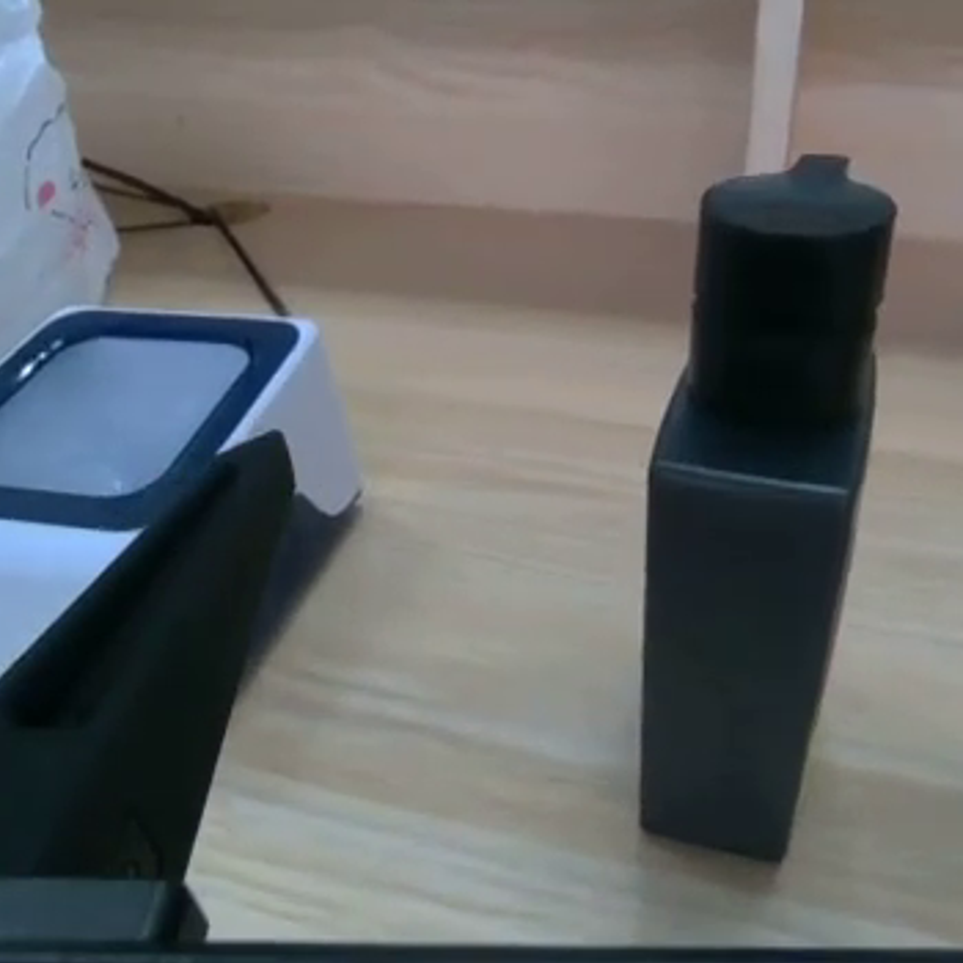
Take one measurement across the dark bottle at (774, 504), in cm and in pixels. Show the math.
Real span ≈ 3.2 cm
Edges: (649, 484), (855, 518)
Span in the image = √((855 − 649)² + (518 − 484)²) = 209 px
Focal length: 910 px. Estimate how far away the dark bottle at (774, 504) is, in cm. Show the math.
Depth = focal length × real span ÷ span in the image = 910 × 3.2 ÷ 209 = 13.9 cm
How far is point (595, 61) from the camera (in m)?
0.483
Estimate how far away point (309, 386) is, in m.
0.265
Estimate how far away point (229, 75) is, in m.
0.555
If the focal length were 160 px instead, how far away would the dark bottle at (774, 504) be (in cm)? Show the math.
Depth = focal length × real span ÷ span in the image = 160 × 3.2 ÷ 209 = 2.4 cm
